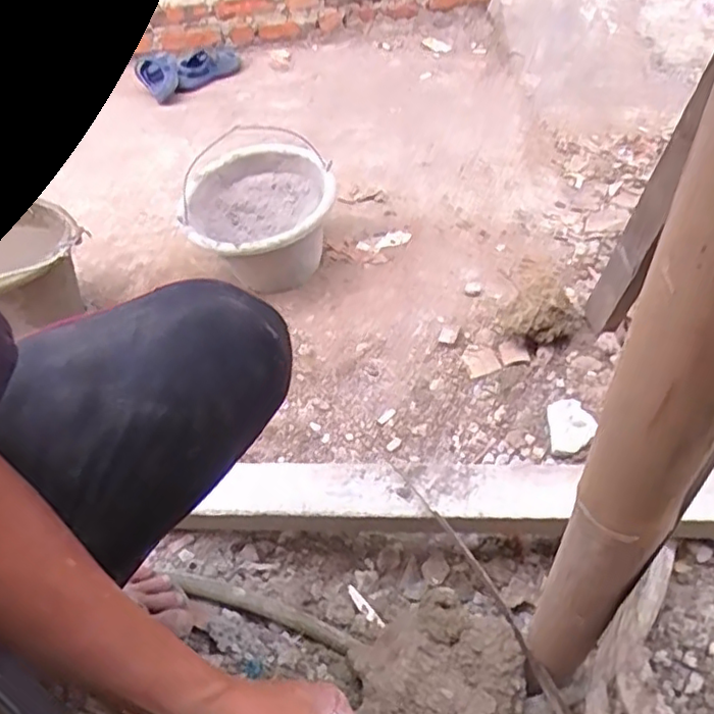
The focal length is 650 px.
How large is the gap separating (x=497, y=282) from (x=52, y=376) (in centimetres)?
82.7

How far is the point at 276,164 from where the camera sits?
3.741 ft

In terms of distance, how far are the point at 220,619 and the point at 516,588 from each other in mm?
346

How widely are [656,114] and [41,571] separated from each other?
1.454 metres

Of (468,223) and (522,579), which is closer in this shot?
(522,579)

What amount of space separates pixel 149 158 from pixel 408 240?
0.648 metres

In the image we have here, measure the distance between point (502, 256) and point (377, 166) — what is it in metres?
0.365

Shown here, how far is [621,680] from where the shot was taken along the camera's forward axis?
561 mm

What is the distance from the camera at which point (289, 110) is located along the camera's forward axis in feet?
4.917

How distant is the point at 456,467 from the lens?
2.450 ft

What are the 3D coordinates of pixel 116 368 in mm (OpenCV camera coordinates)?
(-153, 7, 415)

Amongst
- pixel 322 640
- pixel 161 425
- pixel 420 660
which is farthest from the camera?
pixel 322 640

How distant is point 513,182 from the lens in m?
1.279

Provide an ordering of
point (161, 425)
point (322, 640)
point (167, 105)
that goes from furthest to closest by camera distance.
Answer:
1. point (167, 105)
2. point (322, 640)
3. point (161, 425)

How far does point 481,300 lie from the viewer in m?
1.077

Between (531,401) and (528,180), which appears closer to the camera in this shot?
(531,401)

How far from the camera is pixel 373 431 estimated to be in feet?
3.079

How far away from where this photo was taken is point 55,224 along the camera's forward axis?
104.6 cm

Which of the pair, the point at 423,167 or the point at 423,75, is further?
the point at 423,75

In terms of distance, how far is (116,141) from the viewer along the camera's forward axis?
147.0 cm

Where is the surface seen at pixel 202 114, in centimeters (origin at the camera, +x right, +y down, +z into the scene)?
(-35.8, -56.1, 150.3)

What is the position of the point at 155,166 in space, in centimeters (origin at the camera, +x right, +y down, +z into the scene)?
(-44.3, -41.8, 142.7)

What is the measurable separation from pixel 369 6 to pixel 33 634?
168.3 cm
